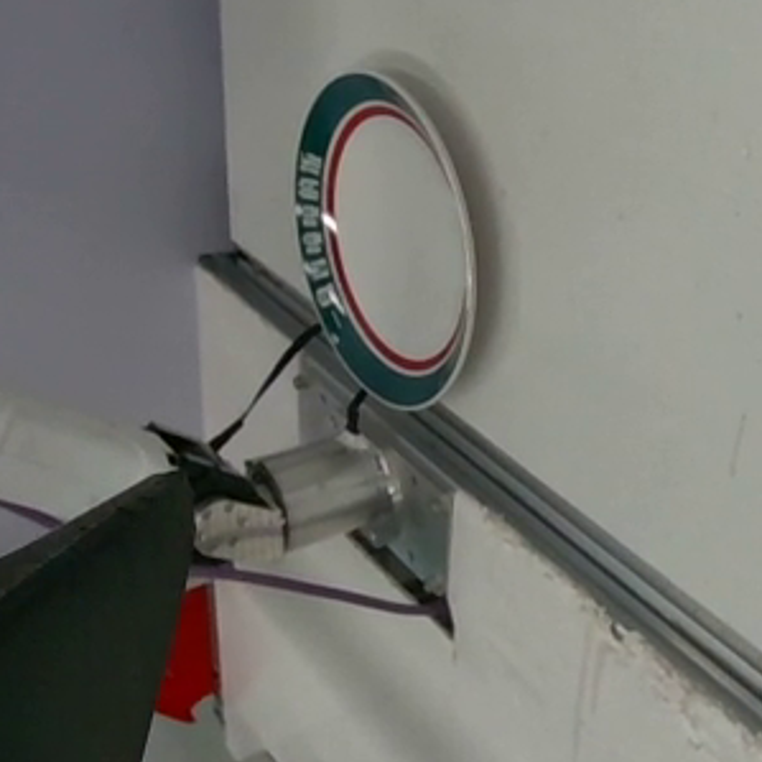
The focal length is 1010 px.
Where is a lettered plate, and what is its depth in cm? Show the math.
Location: (381, 220)
Edges: (357, 72), (413, 409)
Apparent size = sqrt((413 - 357)^2 + (409 - 72)^2) = 342 px
Actual size: about 19.7 cm
Depth = focal length * actual size / apparent size = 1010 * 19.7 / 342 = 58.2 cm
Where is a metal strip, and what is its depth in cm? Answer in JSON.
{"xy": [431, 437], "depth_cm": 62.3}
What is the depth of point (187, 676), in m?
1.093
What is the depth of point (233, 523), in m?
0.590
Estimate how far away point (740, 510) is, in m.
0.427
